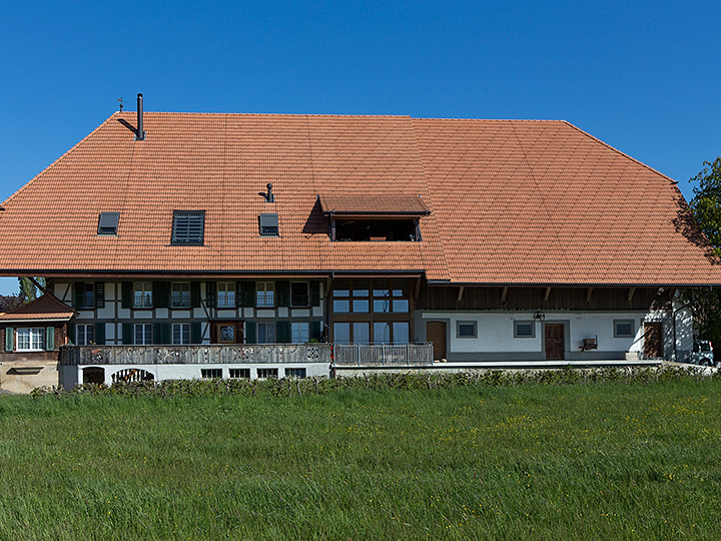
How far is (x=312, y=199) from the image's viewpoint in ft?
99.8

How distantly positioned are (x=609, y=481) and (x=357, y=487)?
12.5ft

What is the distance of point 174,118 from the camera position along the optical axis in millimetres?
33901

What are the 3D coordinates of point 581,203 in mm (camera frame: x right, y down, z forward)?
(9963, -3006, 32146)

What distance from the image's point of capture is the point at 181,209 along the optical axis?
29371 mm

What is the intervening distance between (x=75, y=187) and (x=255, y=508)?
2353 centimetres

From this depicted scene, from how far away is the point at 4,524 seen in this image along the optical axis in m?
9.24

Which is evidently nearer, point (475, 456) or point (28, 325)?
point (475, 456)

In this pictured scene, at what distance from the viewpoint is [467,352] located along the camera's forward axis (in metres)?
29.2

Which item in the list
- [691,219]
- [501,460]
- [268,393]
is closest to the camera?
[501,460]

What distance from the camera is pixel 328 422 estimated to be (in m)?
16.5

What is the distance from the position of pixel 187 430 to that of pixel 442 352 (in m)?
15.6

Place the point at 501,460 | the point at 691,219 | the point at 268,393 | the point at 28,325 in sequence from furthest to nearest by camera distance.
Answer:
the point at 691,219 > the point at 28,325 > the point at 268,393 > the point at 501,460

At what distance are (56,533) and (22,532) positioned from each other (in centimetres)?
43

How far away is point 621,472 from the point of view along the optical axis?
11.3 metres

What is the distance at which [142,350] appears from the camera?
2618 cm

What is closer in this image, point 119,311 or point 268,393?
point 268,393

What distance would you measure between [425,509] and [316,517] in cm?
147

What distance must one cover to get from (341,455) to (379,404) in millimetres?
6485

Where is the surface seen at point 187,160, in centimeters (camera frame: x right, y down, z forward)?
(-775, -492, 3177)

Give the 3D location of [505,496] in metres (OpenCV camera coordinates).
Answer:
(2.06, 3.21, 10.13)

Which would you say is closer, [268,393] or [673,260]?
[268,393]

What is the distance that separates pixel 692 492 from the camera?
10.3 metres
